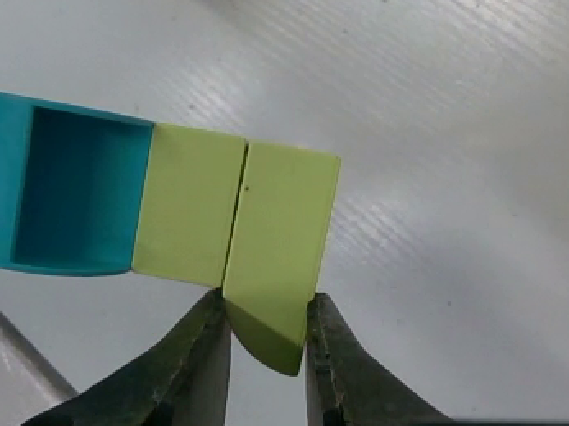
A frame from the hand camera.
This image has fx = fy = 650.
nearer the camera? the surface at (484, 89) or the surface at (86, 271)
[A] the surface at (86, 271)
[B] the surface at (484, 89)
-> [A] the surface at (86, 271)
nearer the camera? the surface at (258, 53) or the surface at (27, 149)
[A] the surface at (27, 149)
[B] the surface at (258, 53)
-> [A] the surface at (27, 149)
nearer the camera? the surface at (223, 367) or the surface at (366, 140)
[A] the surface at (223, 367)
[B] the surface at (366, 140)
-> [A] the surface at (223, 367)
what depth is the surface at (215, 261) at
[A] 0.59 m
[B] 0.36 m
[C] 0.22 m
[D] 0.13 m
-> [D] 0.13 m
